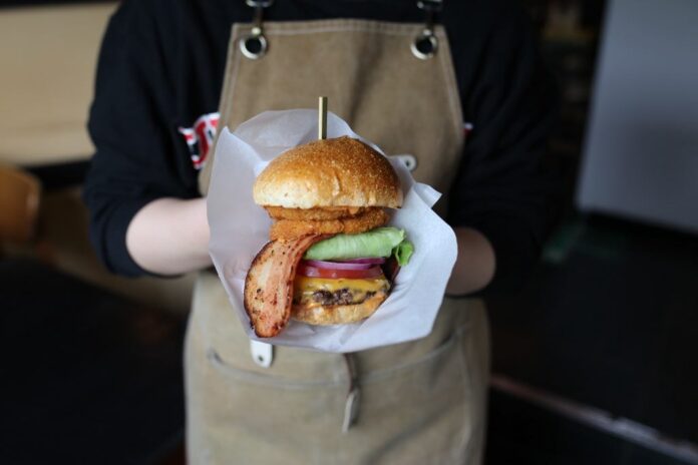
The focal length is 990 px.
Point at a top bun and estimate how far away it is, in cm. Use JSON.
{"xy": [329, 177], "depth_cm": 72.3}
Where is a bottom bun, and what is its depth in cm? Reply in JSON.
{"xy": [338, 312], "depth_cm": 77.1}
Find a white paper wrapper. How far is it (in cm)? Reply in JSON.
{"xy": [256, 223], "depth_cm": 80.5}
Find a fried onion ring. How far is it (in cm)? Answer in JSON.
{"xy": [328, 225], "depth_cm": 74.1}
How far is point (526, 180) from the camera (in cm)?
92.7
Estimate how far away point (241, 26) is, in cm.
85.0
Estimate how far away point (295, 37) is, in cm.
85.7
